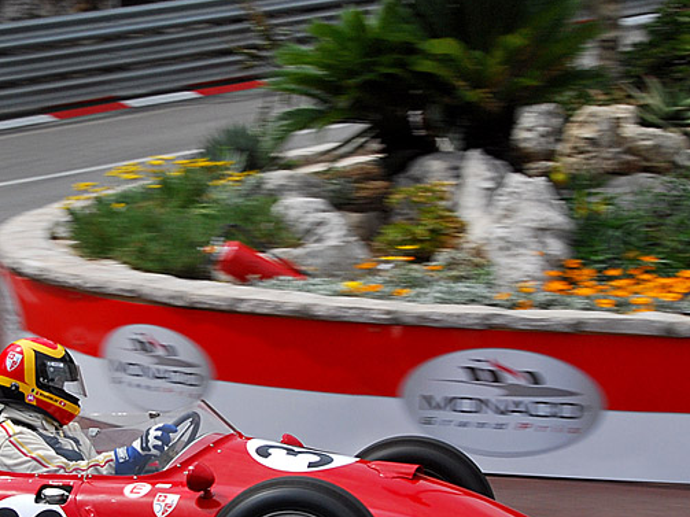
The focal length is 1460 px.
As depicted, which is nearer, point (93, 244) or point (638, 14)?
point (93, 244)

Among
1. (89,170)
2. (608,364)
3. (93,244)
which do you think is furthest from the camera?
(89,170)

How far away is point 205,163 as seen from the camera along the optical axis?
1036cm

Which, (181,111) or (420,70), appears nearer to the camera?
(420,70)

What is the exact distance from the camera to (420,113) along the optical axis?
10.2m

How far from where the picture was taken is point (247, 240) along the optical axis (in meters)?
8.93

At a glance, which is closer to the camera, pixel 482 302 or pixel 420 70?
pixel 482 302

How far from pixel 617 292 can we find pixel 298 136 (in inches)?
235

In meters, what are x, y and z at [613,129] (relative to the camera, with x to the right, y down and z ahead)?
(1.81, -0.87, 10.07)

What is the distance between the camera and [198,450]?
17.5 ft

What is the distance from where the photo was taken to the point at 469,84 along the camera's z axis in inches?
375

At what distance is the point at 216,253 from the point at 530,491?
2346 mm

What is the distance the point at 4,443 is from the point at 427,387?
8.69 ft

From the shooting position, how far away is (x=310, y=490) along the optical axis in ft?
15.7

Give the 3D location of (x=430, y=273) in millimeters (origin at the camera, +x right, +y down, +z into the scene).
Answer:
(494, 88, 8590)

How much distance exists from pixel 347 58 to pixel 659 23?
3.18 m

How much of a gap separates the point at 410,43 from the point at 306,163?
146 centimetres

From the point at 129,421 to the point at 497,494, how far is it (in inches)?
86.3

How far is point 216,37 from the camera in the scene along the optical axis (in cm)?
1934

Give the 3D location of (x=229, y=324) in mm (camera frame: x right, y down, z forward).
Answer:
(-604, 346, 7626)

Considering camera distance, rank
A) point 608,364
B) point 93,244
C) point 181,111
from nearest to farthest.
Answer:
point 608,364, point 93,244, point 181,111

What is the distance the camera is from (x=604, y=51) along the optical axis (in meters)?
12.0

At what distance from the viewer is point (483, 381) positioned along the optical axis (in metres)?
7.44
